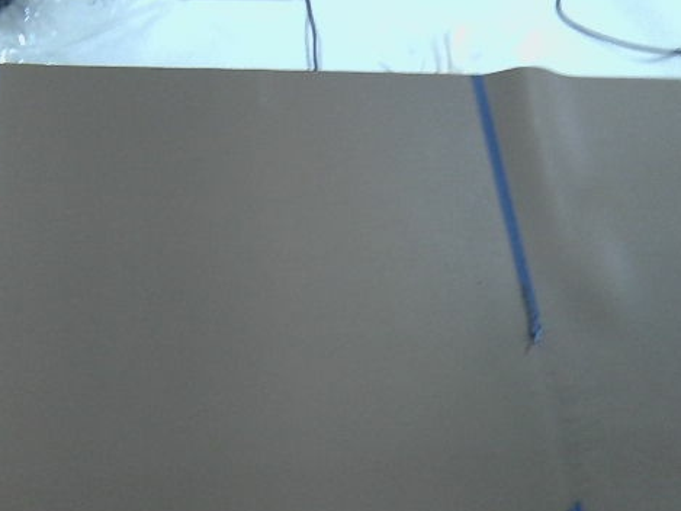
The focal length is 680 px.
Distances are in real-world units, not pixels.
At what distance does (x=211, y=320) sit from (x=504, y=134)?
0.278 metres

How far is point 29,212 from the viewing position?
46.0 cm

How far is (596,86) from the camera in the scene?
0.587 metres

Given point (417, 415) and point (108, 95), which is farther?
point (108, 95)

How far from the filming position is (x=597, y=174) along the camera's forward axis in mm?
550

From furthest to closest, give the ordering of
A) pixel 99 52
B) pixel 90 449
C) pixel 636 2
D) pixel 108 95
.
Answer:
pixel 636 2 > pixel 99 52 > pixel 108 95 > pixel 90 449

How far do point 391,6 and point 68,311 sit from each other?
18.77 inches

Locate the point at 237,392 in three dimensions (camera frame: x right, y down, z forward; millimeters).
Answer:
(-67, 89, 431)

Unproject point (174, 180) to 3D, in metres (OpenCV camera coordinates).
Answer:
(-0.120, -0.054, 0.488)

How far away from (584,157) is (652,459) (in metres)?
0.236

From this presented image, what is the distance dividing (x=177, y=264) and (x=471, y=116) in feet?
0.861

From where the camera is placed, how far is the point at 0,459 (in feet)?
1.284

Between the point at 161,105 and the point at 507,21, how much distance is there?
0.406 m

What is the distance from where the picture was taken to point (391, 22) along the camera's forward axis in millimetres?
718

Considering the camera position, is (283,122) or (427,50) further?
(427,50)

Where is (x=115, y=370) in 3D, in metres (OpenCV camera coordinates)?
(-0.145, 0.074, 0.425)

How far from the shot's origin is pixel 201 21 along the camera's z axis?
0.678 m

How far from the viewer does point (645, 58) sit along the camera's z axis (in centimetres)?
74.8

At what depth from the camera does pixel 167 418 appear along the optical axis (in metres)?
0.418

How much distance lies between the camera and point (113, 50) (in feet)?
2.114

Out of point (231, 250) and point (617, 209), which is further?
point (617, 209)

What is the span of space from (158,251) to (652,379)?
1.173 feet

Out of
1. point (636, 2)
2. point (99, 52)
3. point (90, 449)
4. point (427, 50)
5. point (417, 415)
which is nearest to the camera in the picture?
point (90, 449)
